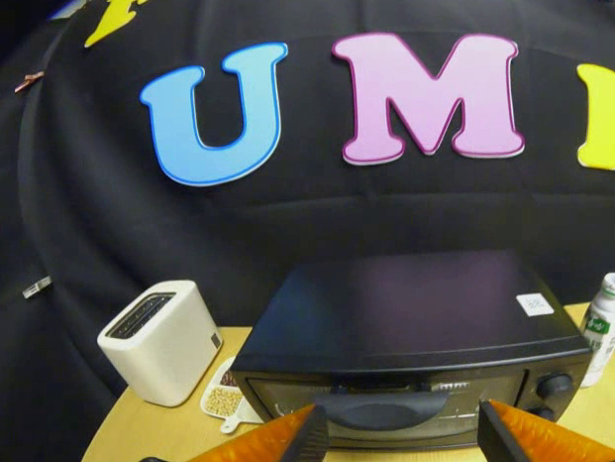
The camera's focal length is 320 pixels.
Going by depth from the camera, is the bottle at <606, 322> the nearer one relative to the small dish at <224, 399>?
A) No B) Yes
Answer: B)
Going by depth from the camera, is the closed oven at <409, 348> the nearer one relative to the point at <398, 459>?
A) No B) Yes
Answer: B)
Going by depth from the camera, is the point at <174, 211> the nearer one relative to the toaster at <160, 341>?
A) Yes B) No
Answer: B)
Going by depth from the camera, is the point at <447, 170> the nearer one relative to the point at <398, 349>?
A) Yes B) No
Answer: B)
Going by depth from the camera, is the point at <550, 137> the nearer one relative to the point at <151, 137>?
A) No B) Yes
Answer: B)
